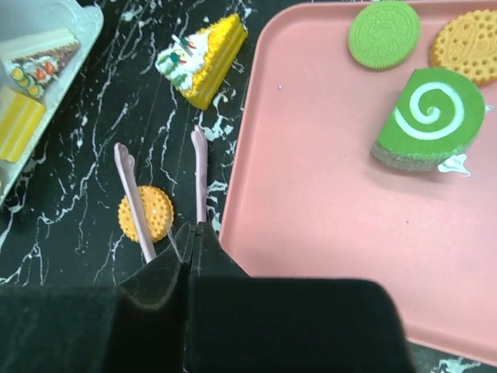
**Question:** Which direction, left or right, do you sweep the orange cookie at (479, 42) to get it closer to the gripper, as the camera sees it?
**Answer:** left

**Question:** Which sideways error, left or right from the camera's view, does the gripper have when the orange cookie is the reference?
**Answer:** left

